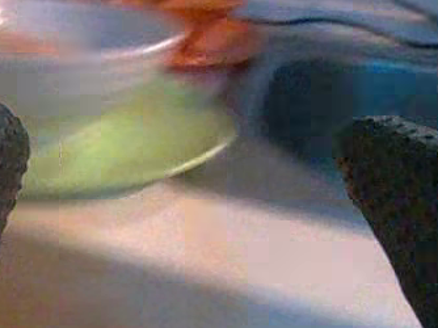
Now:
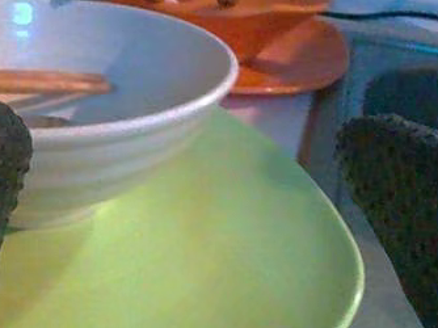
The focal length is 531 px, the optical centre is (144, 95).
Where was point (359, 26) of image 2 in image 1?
[281, 28]
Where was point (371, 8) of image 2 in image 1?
[291, 15]
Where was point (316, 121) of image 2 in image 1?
[231, 83]
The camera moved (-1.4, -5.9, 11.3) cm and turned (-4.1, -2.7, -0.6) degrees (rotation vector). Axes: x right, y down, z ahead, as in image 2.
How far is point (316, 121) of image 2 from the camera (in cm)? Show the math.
Same point in image 1: (231, 83)
Lens distortion: small
Corrected for the turn = (231, 83) rotated by (4.1, 2.7, 0.6) degrees = (258, 46)
Shift in y = 46 - 121 = -75 px
Pixels from centre = 46 - 95 = -49 px
Depth = (focal length * move down - pixels from centre * move ahead) / shift = (531 * (-5.9) - (-49) * 11.3) / (-75) = (-3132.9 - (-553.7)) / (-75) = -2579.2 / (-75) = 34.4 cm
